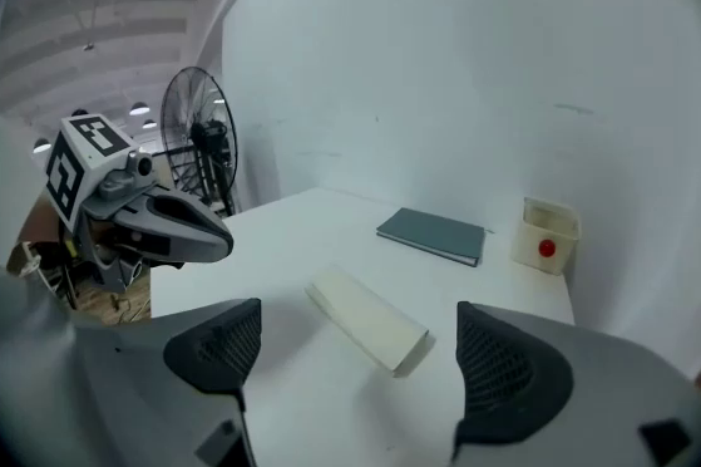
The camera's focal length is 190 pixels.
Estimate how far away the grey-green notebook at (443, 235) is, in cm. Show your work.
Physical span ≈ 22.5 cm
Opposite edges: (388, 218), (482, 248)
Span in pixels = √((482 - 388)² + (248 - 218)²) = 99 px
Depth = focal length · physical span / span in pixels = 190 · 22.5 / 99 = 43.2 cm
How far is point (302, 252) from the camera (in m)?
0.387
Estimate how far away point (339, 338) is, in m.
0.214
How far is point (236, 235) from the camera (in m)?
0.456
